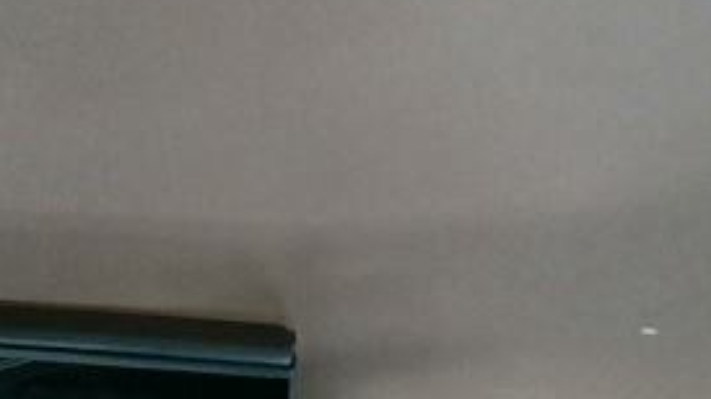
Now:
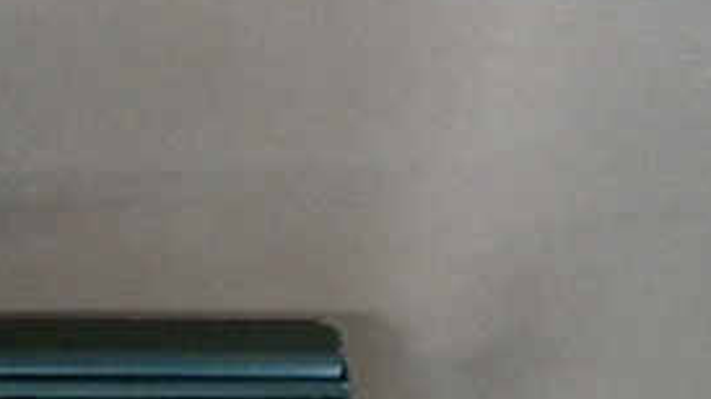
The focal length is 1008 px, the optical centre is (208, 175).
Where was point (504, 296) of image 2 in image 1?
[418, 317]
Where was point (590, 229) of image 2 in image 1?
[479, 275]
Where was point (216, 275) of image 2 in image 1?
[220, 289]
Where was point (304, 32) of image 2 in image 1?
[287, 132]
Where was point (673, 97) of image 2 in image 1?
[539, 191]
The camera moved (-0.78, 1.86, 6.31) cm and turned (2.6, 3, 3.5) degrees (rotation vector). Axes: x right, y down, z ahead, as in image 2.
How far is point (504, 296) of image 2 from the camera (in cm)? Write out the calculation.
Match in image 1: (418, 317)
Lens distortion: small
With the camera's turn undone = (418, 317) rotated by (-2.6, -3, -3.5) degrees = (374, 351)
Shift in x = 374 − 504 = -130 px
Pixels from centre = 374 − 208 = 166 px
Depth = (focal length × move right − pixels from centre × move ahead) / shift = (1008 × (-0.78) − 166 × 6.31) / (-130) = (-786.24 − 1047.46) / (-130) = -1833.7 / (-130) = 14.1 cm
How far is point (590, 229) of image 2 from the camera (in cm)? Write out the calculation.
Match in image 1: (479, 275)
Lens distortion: small
With the camera's turn undone = (479, 275) rotated by (-2.6, -3, -3.5) degrees = (431, 305)
Shift in x = 431 − 590 = -159 px
Pixels from centre = 431 − 208 = 223 px
Depth = (focal length × move right − pixels from centre × move ahead) / shift = (1008 × (-0.78) − 223 × 6.31) / (-159) = (-786.24 − 1407.13) / (-159) = -2193.37 / (-159) = 13.8 cm
